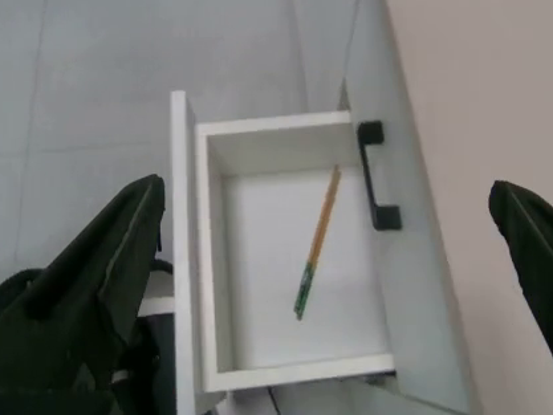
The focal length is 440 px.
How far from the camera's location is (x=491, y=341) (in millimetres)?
218

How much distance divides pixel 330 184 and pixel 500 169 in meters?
0.430

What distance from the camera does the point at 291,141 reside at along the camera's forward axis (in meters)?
0.599

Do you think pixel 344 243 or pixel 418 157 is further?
pixel 344 243

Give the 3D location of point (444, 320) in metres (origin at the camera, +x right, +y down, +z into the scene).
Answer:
(0.095, 0.063, 0.239)

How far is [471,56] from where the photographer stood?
10.87 inches

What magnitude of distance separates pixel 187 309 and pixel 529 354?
34.2 cm

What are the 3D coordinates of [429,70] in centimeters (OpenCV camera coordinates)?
(9.8, -8.8, 27.1)

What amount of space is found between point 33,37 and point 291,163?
3.466ft

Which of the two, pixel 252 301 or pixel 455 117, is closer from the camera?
pixel 455 117

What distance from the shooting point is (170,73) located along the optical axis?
1199mm

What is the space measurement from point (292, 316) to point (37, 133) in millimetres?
954

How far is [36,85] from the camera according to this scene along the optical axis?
1.239 m

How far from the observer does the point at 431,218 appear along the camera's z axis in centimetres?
24.3

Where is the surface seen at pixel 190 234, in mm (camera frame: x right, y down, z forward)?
(-100, 31, 510)

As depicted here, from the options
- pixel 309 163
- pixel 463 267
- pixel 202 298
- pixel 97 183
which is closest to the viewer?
pixel 463 267

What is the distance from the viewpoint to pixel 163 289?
2.655 ft

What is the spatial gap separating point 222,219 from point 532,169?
458 millimetres

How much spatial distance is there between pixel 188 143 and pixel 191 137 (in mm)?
18

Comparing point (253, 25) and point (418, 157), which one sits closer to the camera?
point (418, 157)

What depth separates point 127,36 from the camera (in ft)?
4.108

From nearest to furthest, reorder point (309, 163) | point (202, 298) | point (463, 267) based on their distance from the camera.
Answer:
point (463, 267) < point (202, 298) < point (309, 163)

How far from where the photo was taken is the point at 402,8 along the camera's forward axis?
0.938 feet
